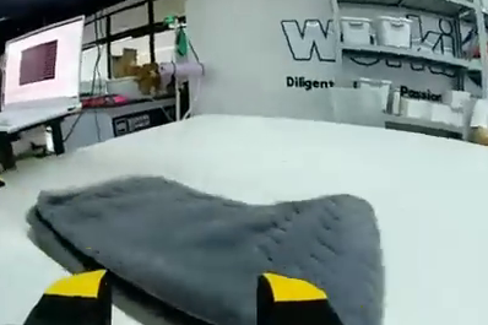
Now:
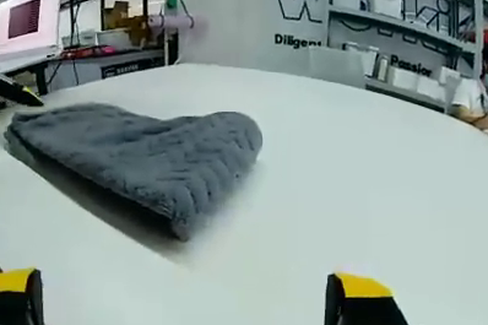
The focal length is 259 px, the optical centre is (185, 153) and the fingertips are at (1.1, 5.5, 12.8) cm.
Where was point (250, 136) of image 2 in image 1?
[375, 227]
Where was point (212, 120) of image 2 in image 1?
[330, 209]
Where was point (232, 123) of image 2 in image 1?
[357, 212]
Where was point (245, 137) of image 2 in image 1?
[373, 230]
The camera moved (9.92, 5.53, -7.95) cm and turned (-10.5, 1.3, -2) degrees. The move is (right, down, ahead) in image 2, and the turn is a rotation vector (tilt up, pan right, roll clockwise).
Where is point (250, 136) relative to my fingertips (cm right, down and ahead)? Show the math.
Same point in image 1: (375, 227)
Lens distortion: too large to triangulate
Depth ~ 28.4 cm
Right of the camera ~ 7.3 cm
Down from the camera ~ -1.9 cm
From the fingertips = (right, down, depth) - fingertips = (7.3, -1.9, 28.4) - (1.1, 5.5, 12.8) = (6.2, -7.4, 15.6) cm
Between the fingers? no
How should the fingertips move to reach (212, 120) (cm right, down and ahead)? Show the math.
Same point in image 1: (330, 209)
Lens distortion: too large to triangulate
Depth ~ 29.5 cm
Right of the camera = (x - centre x) * depth / focal length = (212 - 185) * 29.5 / 259 = 3.1 cm
Down from the camera = (y - centre y) * depth / focal length = (120 - 153) * 29.5 / 259 = -3.8 cm
From the fingertips = (right, down, depth) - fingertips = (3.1, -3.8, 29.5) - (1.1, 5.5, 12.8) = (2.0, -9.3, 16.7) cm
Between the fingers? no
